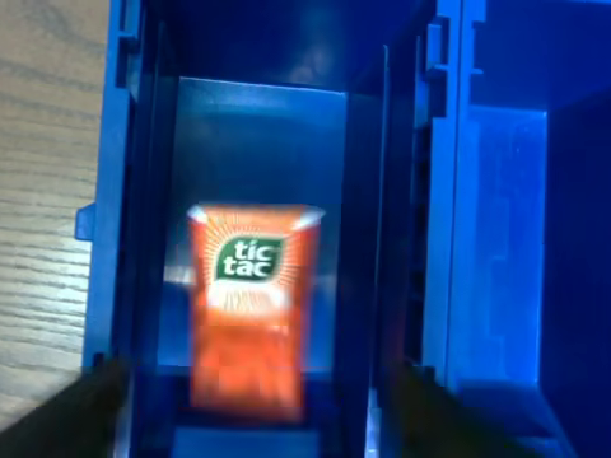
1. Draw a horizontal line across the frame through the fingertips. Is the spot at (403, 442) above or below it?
In the frame, the spot at (403, 442) is below the fingertips.
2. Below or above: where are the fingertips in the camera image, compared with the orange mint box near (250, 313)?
The fingertips appear below the orange mint box near (250, 313) in the camera image.
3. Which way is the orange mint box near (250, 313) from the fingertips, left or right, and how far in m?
0.004 m to the left, more or less.
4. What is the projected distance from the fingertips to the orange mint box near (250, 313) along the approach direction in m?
Approx. 0.050 m.
